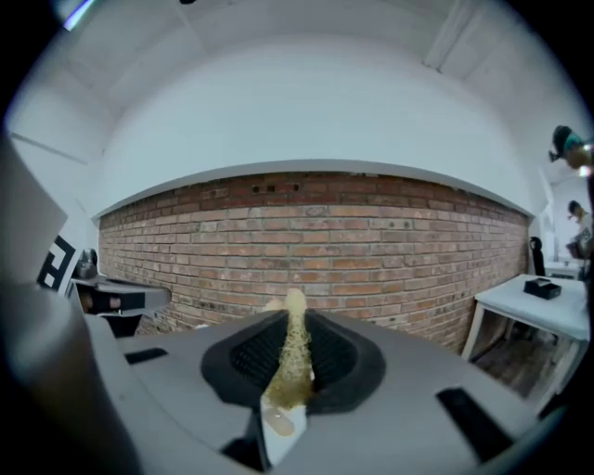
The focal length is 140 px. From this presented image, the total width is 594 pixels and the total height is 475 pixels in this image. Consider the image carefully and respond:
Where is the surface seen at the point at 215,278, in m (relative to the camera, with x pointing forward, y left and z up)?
(0.624, 0.410, -0.196)

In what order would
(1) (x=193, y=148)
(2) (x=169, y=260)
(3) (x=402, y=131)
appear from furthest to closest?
(2) (x=169, y=260)
(1) (x=193, y=148)
(3) (x=402, y=131)

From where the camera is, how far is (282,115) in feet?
1.637

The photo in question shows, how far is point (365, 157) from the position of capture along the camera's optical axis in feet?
1.545

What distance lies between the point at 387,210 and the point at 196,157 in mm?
934

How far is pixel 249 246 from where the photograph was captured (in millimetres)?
622

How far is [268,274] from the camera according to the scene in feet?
1.999

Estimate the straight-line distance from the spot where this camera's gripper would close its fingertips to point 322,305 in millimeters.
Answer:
550

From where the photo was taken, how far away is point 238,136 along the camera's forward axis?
50.7cm

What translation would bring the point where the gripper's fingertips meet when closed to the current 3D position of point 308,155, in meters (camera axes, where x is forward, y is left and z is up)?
(0.377, -0.044, 0.370)

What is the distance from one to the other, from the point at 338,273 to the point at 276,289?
0.934 feet

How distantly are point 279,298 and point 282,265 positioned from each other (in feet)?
0.490

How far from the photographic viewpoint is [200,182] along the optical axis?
1.965 ft

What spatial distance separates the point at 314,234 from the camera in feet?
1.990

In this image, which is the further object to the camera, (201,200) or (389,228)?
(201,200)

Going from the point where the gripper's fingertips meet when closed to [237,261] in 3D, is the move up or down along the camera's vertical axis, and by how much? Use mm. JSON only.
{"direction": "down", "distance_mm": 50}

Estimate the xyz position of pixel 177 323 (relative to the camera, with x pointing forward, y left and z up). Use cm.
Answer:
(62.5, 74.4, -51.8)

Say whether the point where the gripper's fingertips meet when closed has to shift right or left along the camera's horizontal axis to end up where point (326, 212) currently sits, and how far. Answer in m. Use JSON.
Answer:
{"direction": "right", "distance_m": 0.129}

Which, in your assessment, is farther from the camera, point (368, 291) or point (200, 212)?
point (200, 212)

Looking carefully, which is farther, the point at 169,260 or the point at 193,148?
the point at 169,260

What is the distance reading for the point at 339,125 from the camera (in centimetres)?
48.3

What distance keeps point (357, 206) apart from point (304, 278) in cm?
40.2

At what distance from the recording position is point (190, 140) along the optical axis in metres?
0.527

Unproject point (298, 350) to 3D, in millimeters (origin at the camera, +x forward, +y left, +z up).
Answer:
(94, 0, -88)

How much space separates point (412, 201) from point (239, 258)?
0.892 meters

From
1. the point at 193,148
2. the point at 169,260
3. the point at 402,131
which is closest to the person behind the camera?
the point at 402,131

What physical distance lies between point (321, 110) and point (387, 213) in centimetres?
55.8
